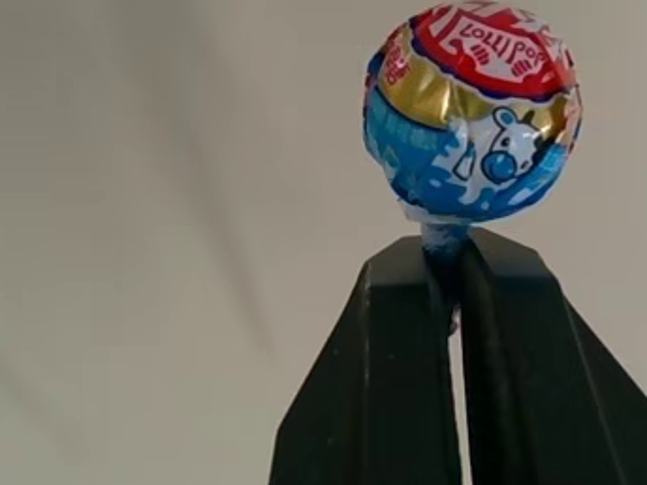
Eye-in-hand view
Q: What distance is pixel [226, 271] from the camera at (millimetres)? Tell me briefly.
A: Pixel [226, 271] is at a depth of 160 millimetres.
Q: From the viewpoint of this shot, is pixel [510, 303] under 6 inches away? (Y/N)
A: Y
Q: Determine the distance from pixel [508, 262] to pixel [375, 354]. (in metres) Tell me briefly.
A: Pixel [508, 262] and pixel [375, 354] are 0.023 metres apart.
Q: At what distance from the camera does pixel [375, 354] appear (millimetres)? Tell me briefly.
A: Along the camera's viewing axis, pixel [375, 354] is 73 millimetres out.
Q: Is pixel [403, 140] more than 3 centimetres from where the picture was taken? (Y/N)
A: Y
